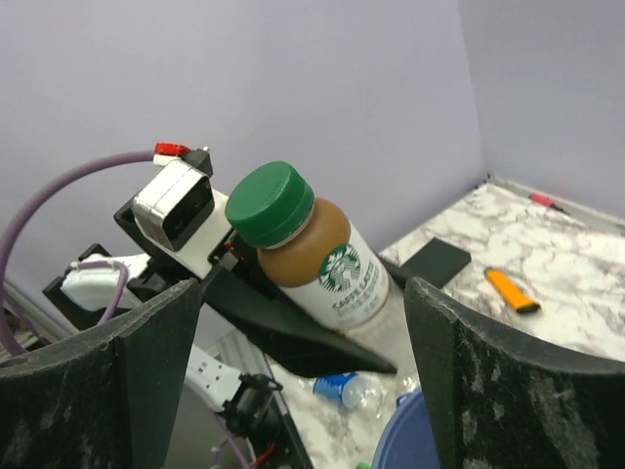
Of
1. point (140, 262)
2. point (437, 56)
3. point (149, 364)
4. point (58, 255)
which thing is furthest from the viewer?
point (437, 56)

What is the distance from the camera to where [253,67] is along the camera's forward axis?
69.0cm

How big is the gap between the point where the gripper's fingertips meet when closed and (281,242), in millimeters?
38

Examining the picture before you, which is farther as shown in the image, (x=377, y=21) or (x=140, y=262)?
(x=377, y=21)

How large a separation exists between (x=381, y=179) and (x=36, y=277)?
2.401 ft

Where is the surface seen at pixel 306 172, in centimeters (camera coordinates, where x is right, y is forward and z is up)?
(-2.0, 82.1, 13.9)

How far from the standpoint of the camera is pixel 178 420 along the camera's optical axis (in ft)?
2.592

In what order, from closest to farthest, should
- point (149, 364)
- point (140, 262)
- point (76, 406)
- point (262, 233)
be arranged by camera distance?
point (76, 406) → point (149, 364) → point (262, 233) → point (140, 262)

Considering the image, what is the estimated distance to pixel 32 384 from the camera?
0.204 feet

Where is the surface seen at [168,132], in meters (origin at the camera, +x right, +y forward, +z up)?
(-0.261, 0.676, 0.186)

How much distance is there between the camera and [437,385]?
109 millimetres

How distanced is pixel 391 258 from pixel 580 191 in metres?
0.426

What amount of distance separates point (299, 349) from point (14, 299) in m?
0.682

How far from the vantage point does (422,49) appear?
813 mm

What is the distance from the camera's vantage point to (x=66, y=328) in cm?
73.1

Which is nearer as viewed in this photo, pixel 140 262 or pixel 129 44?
pixel 140 262

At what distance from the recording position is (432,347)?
4.51 inches

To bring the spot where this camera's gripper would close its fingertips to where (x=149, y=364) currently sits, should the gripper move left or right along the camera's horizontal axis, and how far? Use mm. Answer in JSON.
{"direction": "left", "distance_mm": 40}

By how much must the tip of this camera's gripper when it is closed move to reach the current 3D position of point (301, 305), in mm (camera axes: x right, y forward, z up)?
(-2, 60, -18)

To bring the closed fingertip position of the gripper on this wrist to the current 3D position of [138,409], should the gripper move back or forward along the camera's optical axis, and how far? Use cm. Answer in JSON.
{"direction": "back", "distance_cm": 5.1}

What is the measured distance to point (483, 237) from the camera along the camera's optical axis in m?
0.853

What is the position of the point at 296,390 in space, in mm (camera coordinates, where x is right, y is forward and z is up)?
(-37, 741, -297)

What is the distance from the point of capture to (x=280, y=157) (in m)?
0.784

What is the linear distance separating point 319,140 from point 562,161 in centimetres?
51.8

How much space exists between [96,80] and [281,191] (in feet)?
1.941

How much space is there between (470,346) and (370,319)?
0.416 feet
